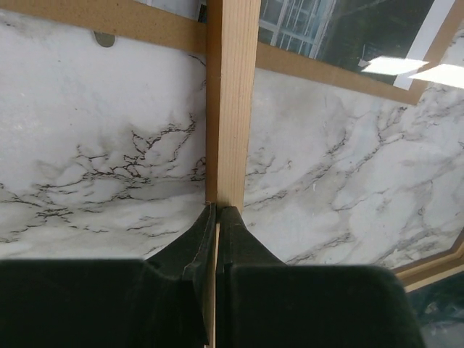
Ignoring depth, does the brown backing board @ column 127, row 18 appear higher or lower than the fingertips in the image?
The brown backing board @ column 127, row 18 is higher in the image.
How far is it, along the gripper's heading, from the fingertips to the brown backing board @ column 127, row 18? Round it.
Estimated 4 cm.
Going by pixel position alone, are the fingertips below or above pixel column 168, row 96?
The fingertips appear below pixel column 168, row 96 in the picture.
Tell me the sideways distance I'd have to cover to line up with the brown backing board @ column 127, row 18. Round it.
That's 3 cm to the left.
